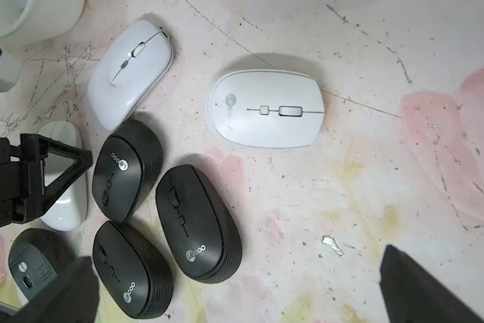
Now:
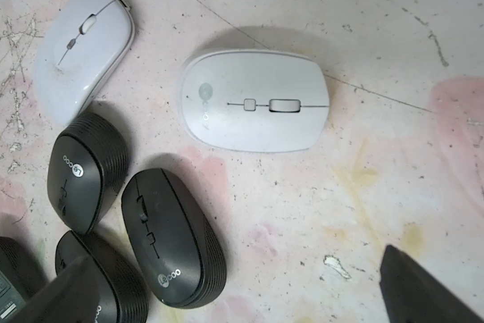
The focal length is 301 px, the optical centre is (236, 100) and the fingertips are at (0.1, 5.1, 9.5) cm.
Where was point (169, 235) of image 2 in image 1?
[197, 216]
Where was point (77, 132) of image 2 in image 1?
[124, 134]
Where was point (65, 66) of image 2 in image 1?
[118, 81]
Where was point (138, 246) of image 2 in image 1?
[170, 228]
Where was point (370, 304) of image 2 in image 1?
[360, 276]
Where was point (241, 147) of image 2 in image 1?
[257, 144]
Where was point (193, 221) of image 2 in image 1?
[216, 207]
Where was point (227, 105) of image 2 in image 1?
[246, 110]
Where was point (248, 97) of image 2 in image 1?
[263, 104]
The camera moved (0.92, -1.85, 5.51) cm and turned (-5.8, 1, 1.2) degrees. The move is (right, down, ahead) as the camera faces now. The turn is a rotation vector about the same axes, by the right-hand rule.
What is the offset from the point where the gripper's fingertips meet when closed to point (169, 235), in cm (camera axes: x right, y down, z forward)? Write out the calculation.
In image 1: (197, 216)
Lens distortion: small
Corrected for the turn = (197, 216) rotated by (5.8, -1, -1.2) degrees = (195, 183)
Shift in y = 183 - 235 = -52 px
Pixels from centre = 183 - 100 = 83 px
Depth = (focal length · move down - pixels from centre · move ahead) / shift = (301 · (-1.85) - 83 · 5.51) / (-52) = (-556.85 - 457.33) / (-52) = -1014.18 / (-52) = 19.5 cm
Right of the camera ≈ -4.3 cm
Down from the camera ≈ 8.1 cm
From the fingertips = (right, down, depth) - fingertips = (-4.3, 8.1, 19.5) - (0.1, 5.1, 9.5) = (-4.4, 3.0, 10.0) cm
Between the fingers? no
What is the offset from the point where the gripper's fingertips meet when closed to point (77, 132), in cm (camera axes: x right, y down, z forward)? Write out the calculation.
In image 1: (124, 134)
Lens distortion: small
Corrected for the turn = (124, 134) rotated by (5.8, -1, -1.2) degrees = (119, 106)
Shift in x = 119 - 77 = 42 px
Pixels from centre = 119 - 236 = -117 px
Depth = (focal length · move right - pixels from centre · move ahead) / shift = (301 · 0.92 - (-117) · 5.51) / 42 = (276.92 - (-644.67)) / 42 = 921.59 / 42 = 21.9 cm
Right of the camera = (x - centre x) · depth / focal length = (77 - 236) · 21.9 / 301 = -11.6 cm
Down from the camera = (y - centre y) · depth / focal length = (132 - 100) · 21.9 / 301 = 2.3 cm
From the fingertips = (right, down, depth) - fingertips = (-11.6, 2.3, 21.9) - (0.1, 5.1, 9.5) = (-11.7, -2.8, 12.4) cm
Between the fingers? no
